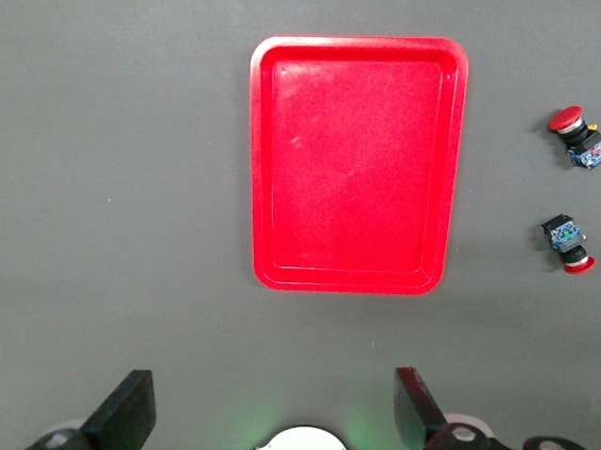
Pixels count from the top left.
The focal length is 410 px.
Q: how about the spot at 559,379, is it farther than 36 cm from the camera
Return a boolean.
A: True
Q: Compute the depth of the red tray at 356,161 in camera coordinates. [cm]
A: Looks like 56.0 cm.
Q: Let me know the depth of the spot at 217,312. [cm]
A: Estimated at 62.8 cm.
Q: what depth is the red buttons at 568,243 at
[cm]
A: The red buttons at 568,243 sit about 54.1 cm away.
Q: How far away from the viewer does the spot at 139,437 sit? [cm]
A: It's 13.6 cm away.
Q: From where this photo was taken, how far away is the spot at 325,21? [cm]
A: About 51.9 cm.
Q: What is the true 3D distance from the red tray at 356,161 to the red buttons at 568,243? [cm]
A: Straight line: 30.2 cm.
